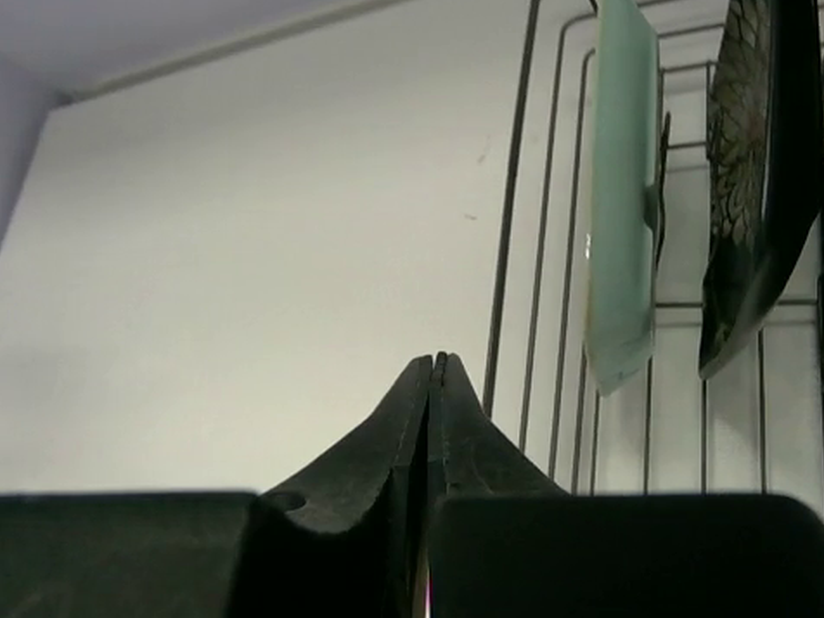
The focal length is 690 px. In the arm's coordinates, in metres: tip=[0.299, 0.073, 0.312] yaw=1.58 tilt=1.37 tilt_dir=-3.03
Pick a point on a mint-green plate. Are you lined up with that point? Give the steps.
Mint-green plate: pixel (622, 189)
Spot straight below the gripper: (686, 523)
Offset right in the picture ≈ 0.021 m (measured in the arm's xy plane; from this camera angle, the point appears left of the landing spot)
Offset up in the picture ≈ 0.118 m
Picture right, in the arm's axes = (cos(yaw), sin(yaw)) = (cos(1.58), sin(1.58)) = (-0.009, 1.000)
Picture up, in the arm's axes = (-sin(yaw), cos(yaw)) = (-1.000, -0.009)
Move = offset right × picture right + offset up × picture up = 0.021 × (-0.009, 1.000) + 0.118 × (-1.000, -0.009) = (-0.118, 0.020) m
Target = tip + move = (0.299, 0.073) + (-0.118, 0.020) = (0.181, 0.093) m
Distance to move = √((-0.118)² + 0.020²) = 0.120 m
Lined up (within 0.02 m)? 0.120 ≥ 0.02, so no
